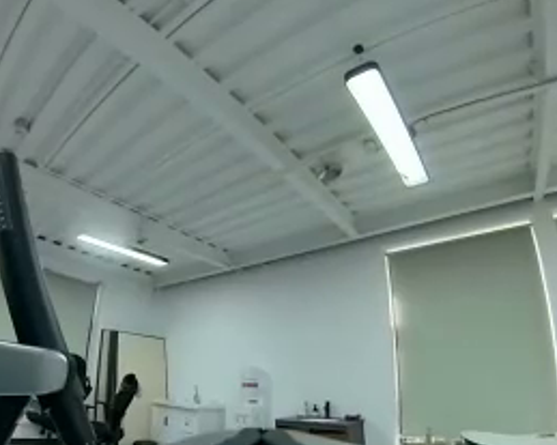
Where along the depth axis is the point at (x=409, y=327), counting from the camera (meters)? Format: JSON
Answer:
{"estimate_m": 3.240}
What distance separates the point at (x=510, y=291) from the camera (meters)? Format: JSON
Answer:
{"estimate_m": 2.818}
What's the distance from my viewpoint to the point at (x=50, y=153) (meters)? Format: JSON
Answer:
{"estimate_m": 2.488}
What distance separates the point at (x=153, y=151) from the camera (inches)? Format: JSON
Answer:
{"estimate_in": 102.8}
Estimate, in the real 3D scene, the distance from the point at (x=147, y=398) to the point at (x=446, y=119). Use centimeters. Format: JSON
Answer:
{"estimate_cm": 509.6}
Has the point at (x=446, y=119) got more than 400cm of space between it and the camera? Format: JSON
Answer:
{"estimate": false}
